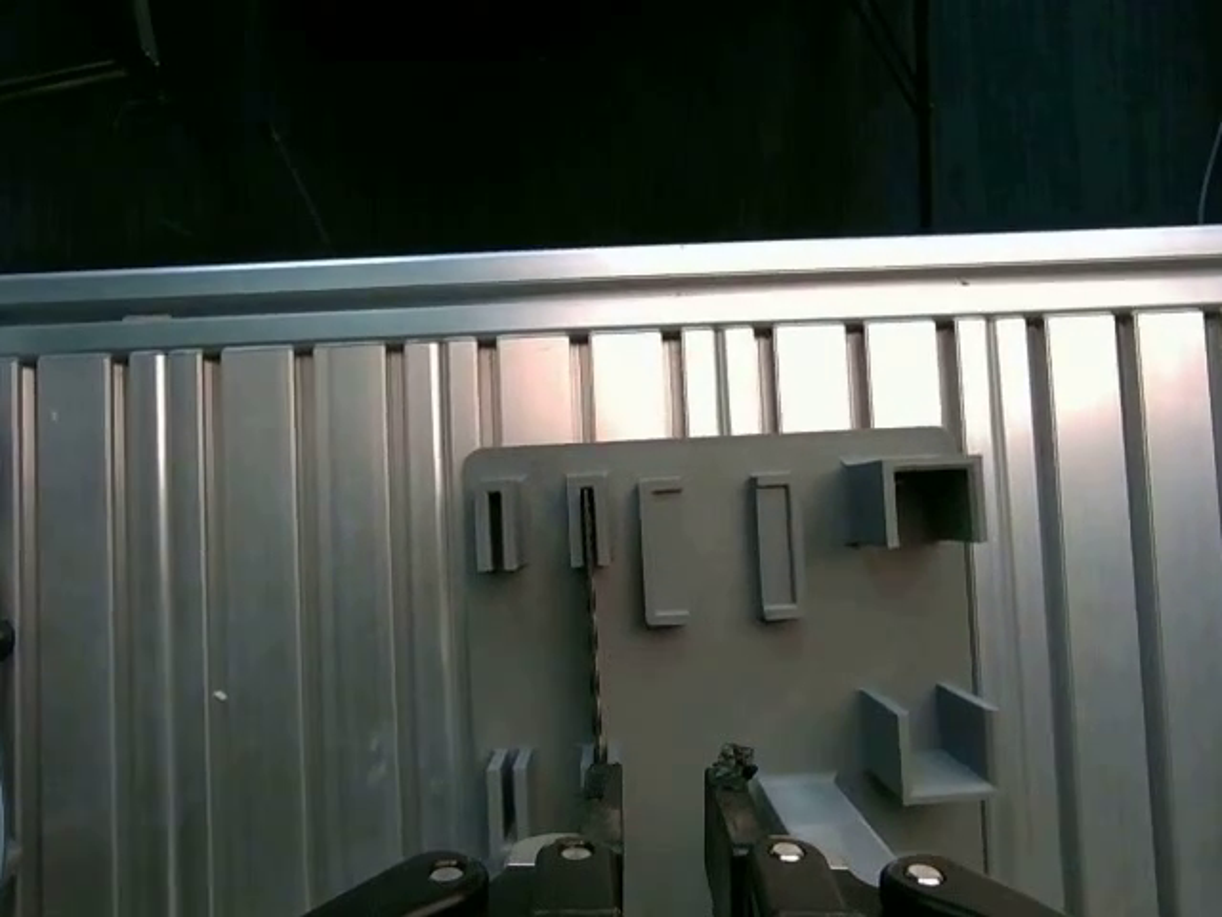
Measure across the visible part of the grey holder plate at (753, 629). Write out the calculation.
True span ≈ 20.7 cm
Edge pixels: (472, 686), (970, 662)
Apparent span = √((970 - 472)² + (686 - 662)²) = 499 px
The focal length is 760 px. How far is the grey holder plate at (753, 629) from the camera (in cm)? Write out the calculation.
Distance from the camera = focal length · true span / apparent span = 760 · 20.7 / 499 = 31.5 cm
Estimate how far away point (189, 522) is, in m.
0.320
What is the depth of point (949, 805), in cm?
31.3
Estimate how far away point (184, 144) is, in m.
1.131
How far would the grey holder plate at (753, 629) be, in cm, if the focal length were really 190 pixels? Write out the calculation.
Distance from the camera = focal length · true span / apparent span = 190 · 20.7 / 499 = 7.9 cm
